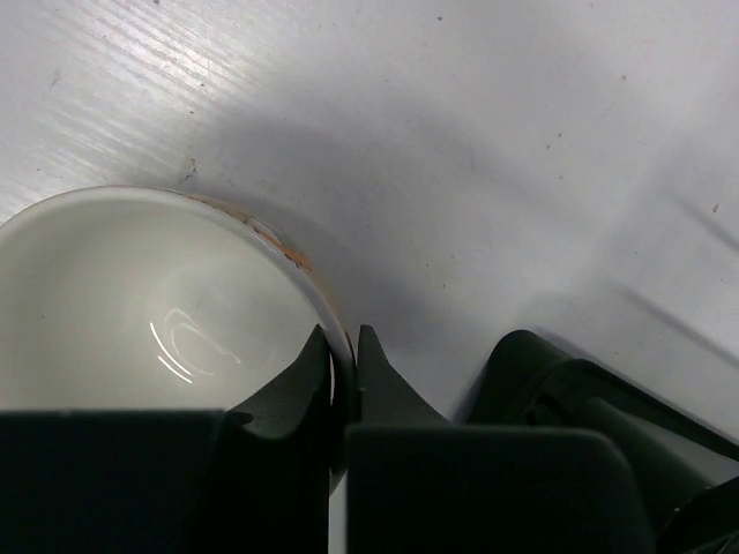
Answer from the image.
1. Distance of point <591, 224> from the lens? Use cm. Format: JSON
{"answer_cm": 21.6}
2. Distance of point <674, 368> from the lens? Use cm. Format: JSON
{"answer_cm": 26.1}
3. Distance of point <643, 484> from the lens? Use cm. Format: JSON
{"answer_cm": 14.1}
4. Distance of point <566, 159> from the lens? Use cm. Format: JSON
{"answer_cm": 20.2}
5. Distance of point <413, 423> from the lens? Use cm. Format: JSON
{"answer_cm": 3.4}
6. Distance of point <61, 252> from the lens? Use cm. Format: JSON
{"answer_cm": 13.9}
